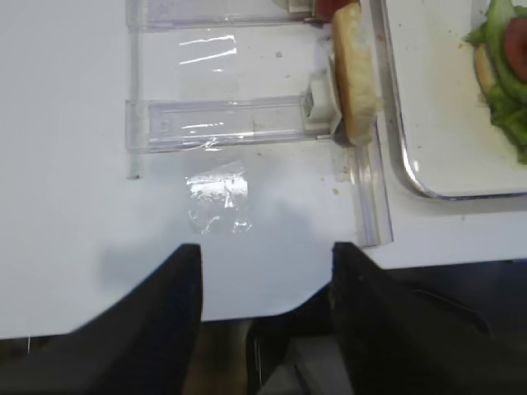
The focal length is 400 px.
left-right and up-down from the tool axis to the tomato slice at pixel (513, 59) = right: 18 centimetres / up: 4 centimetres
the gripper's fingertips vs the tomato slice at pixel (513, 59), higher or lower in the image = lower
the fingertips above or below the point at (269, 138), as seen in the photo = below
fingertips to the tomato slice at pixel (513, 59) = 27 centimetres
